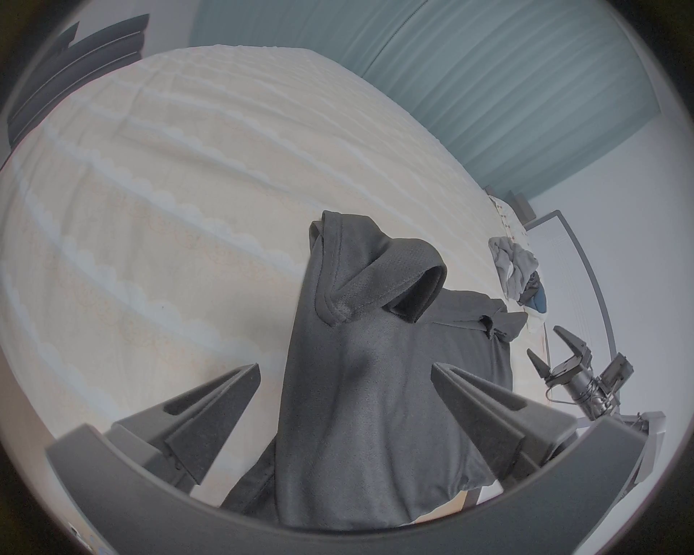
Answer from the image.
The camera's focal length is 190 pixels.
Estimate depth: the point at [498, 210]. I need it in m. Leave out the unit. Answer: 1.019
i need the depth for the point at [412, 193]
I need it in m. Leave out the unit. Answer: 0.322
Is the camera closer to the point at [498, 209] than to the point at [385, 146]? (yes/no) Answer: no
